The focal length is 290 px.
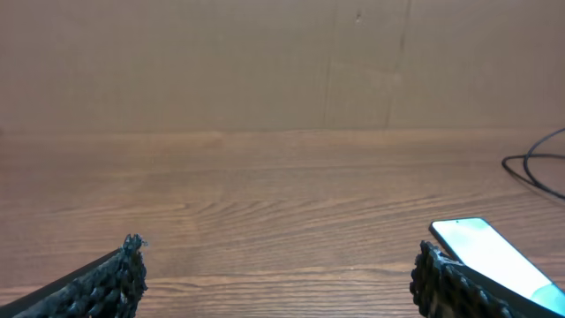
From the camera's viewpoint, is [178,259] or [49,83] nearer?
[178,259]

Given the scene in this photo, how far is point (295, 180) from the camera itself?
0.46m

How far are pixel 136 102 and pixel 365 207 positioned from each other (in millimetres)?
484

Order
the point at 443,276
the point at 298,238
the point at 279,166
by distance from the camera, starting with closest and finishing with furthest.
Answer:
the point at 443,276 < the point at 298,238 < the point at 279,166

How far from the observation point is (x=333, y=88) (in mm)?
602

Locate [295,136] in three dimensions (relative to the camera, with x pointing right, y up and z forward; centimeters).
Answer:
(2.5, 4.8, 60.4)

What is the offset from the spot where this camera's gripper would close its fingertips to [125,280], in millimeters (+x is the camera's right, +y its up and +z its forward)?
(-46, -3, -10)

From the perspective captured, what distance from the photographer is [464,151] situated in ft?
1.82

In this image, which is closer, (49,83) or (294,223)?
(294,223)

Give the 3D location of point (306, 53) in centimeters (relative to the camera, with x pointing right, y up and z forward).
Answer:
(4.6, 20.9, 56.5)

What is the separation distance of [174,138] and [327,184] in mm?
330

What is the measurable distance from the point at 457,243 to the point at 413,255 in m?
0.06

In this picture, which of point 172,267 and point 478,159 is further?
point 478,159

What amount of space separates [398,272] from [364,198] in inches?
5.20

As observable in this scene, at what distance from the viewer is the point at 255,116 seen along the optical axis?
61.5 centimetres

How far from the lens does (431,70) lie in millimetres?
603

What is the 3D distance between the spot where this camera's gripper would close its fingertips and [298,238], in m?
0.26

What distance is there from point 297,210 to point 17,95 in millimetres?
596

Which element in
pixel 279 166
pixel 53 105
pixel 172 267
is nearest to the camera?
pixel 172 267

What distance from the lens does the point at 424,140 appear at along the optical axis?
0.60 metres

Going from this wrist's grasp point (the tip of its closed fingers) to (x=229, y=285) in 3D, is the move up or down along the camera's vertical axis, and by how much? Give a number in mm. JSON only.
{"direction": "down", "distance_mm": 92}

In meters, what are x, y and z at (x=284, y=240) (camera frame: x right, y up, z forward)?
(0.001, -0.096, 0.341)

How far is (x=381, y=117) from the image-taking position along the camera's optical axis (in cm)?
64.4

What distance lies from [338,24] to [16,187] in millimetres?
600

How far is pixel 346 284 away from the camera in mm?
290

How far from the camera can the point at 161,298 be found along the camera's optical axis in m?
0.27

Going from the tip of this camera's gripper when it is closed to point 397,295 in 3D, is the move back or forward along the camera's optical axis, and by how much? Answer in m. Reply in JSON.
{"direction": "forward", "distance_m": 0.185}
